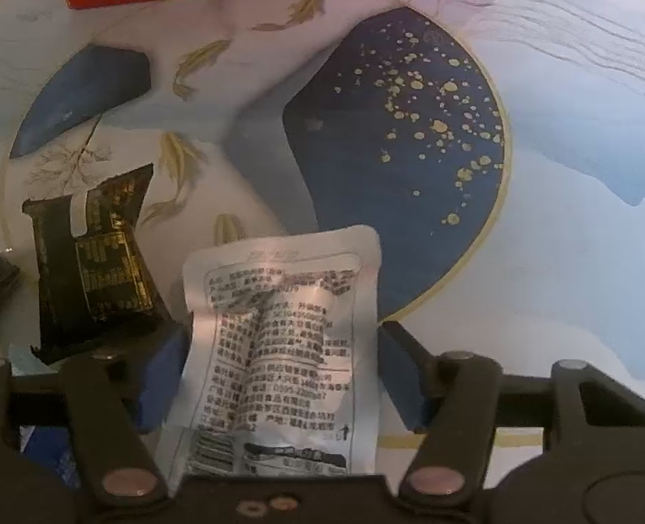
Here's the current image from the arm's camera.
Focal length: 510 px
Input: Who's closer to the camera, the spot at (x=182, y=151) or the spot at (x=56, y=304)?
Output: The spot at (x=56, y=304) is closer.
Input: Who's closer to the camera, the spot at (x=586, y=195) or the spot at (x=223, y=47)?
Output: The spot at (x=586, y=195) is closer.
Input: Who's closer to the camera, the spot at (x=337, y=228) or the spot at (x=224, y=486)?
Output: The spot at (x=224, y=486) is closer.
